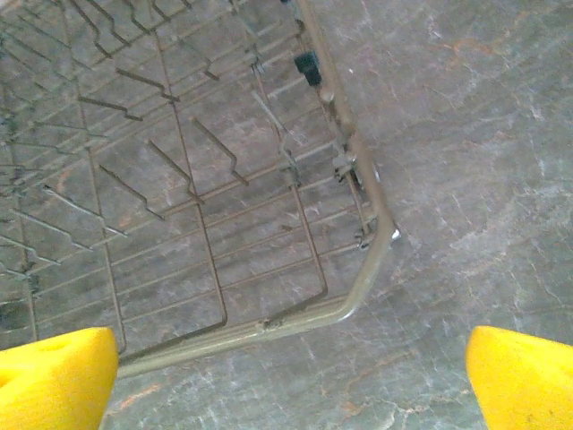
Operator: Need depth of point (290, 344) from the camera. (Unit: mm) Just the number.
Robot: 299
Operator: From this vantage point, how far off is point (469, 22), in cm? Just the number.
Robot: 28.3
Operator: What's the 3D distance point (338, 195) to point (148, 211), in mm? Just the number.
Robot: 202
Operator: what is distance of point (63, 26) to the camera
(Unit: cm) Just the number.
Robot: 44.9
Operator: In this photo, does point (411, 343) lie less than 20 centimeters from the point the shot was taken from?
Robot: No
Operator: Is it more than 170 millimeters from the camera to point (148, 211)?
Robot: Yes
